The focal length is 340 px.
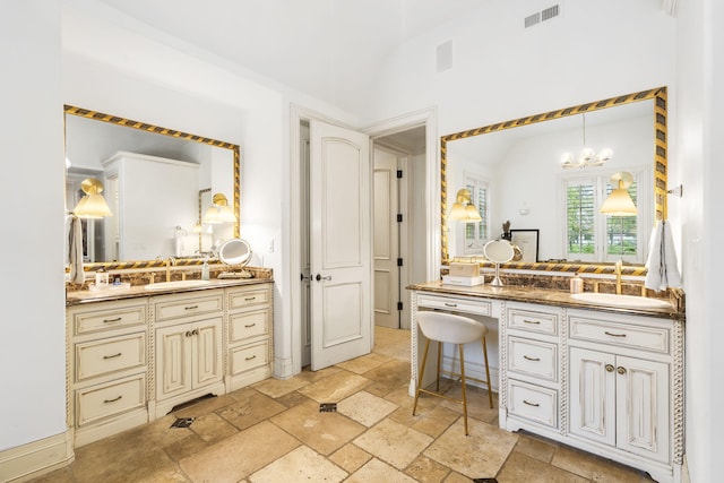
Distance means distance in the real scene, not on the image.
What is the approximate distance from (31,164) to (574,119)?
3472 millimetres

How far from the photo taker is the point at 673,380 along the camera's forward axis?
68.8 inches

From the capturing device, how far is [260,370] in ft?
10.4

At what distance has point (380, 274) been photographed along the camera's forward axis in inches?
199

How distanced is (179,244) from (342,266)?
1546 millimetres

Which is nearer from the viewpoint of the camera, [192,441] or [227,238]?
[192,441]

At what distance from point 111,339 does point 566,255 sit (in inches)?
127

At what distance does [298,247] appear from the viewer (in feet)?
10.8

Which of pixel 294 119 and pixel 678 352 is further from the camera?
pixel 294 119

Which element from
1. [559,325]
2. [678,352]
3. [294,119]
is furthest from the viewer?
[294,119]

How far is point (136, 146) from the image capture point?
293cm

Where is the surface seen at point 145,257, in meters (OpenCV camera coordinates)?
(-1.85, 0.14, 2.94)

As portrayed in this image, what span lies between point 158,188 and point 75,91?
880 millimetres

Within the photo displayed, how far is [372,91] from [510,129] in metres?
1.59

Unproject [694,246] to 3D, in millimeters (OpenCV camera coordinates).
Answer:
(1337, 18, 1386)

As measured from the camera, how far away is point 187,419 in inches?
97.8

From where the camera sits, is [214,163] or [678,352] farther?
[214,163]

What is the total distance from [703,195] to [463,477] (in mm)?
1693

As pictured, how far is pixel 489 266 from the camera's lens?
2967 millimetres

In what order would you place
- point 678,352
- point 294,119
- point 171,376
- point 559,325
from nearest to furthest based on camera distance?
point 678,352 → point 559,325 → point 171,376 → point 294,119

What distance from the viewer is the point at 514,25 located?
277cm

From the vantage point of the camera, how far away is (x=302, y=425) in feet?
7.81

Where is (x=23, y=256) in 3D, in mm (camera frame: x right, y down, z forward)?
(-1858, 81, 1887)
